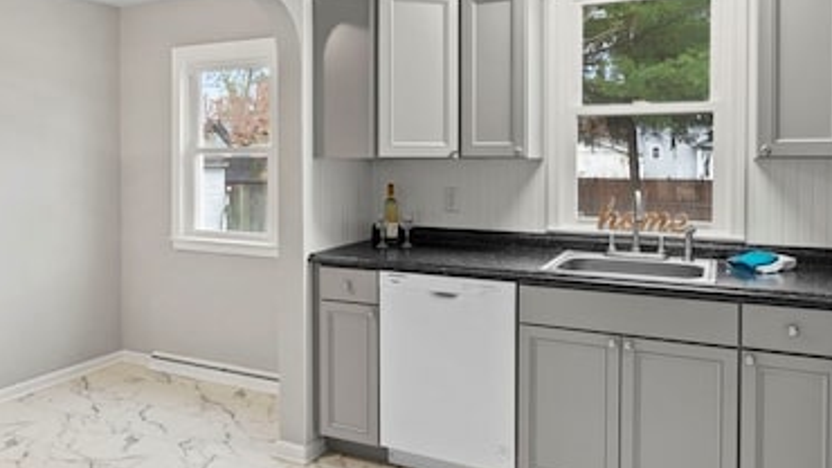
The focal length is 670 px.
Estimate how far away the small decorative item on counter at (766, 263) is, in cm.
266.2
